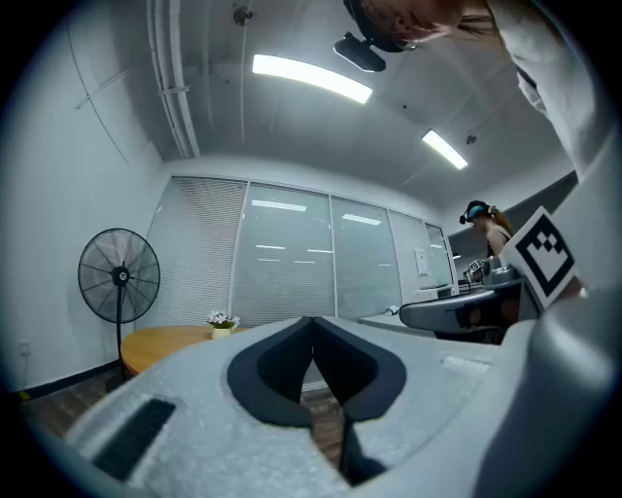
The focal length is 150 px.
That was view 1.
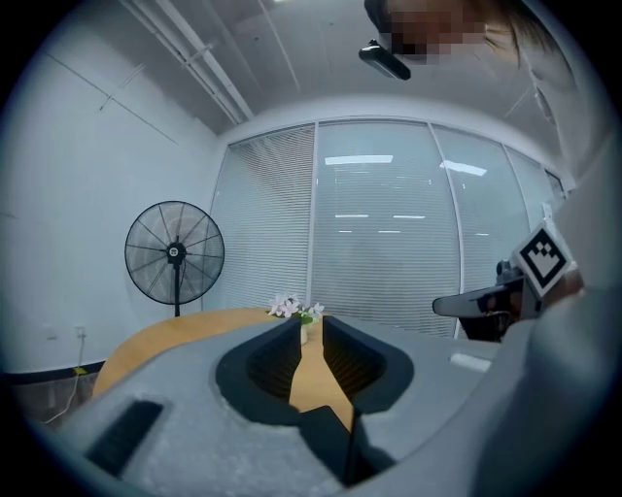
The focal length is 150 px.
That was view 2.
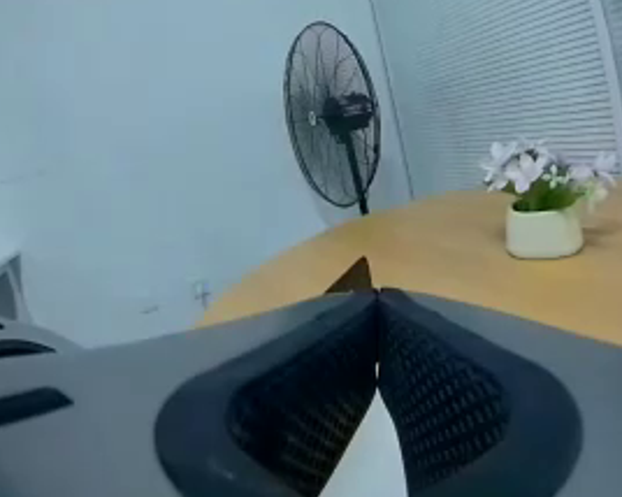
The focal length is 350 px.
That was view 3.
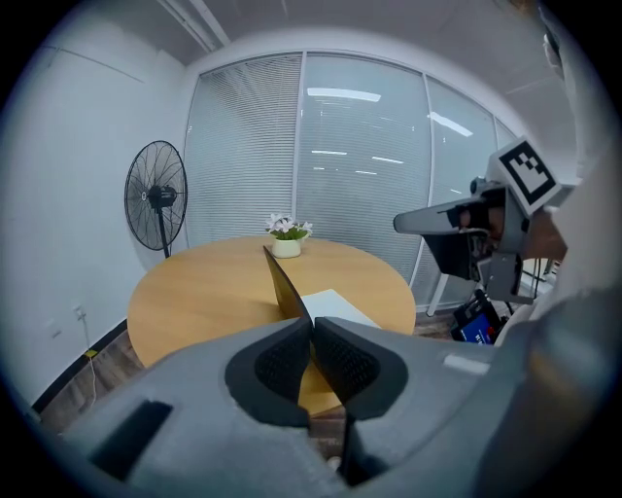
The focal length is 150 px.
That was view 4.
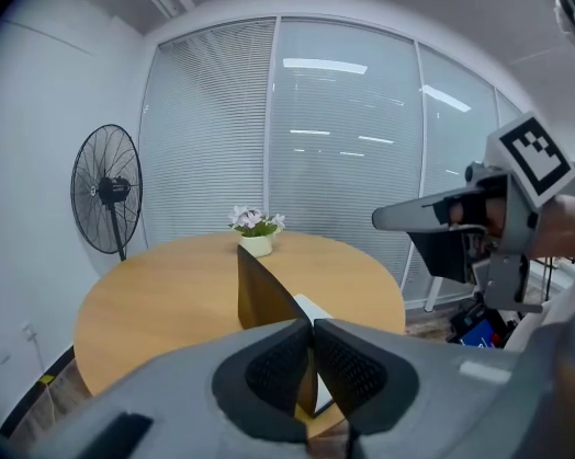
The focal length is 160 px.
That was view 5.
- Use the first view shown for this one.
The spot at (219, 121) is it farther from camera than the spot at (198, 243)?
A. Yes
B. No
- A.
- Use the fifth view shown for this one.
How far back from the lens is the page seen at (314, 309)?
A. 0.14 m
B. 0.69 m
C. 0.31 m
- C.
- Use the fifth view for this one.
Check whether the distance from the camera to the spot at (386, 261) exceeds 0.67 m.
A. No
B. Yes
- B.
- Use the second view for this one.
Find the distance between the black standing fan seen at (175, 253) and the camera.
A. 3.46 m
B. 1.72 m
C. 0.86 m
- C.
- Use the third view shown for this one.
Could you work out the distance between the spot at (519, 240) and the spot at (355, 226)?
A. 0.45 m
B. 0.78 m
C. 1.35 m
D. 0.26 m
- A.
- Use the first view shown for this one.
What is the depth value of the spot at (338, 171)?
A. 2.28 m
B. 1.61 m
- A.
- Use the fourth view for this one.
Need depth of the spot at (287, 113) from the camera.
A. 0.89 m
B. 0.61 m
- A.
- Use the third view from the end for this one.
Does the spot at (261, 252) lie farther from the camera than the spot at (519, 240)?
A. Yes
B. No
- A.
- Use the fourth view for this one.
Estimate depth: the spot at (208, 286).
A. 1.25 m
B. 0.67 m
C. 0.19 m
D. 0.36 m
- D.
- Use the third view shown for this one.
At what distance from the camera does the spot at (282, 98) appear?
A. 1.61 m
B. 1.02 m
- A.
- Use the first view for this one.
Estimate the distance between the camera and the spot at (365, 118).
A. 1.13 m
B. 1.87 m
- B.
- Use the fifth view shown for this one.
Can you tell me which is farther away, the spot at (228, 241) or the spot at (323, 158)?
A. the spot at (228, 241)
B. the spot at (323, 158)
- B.
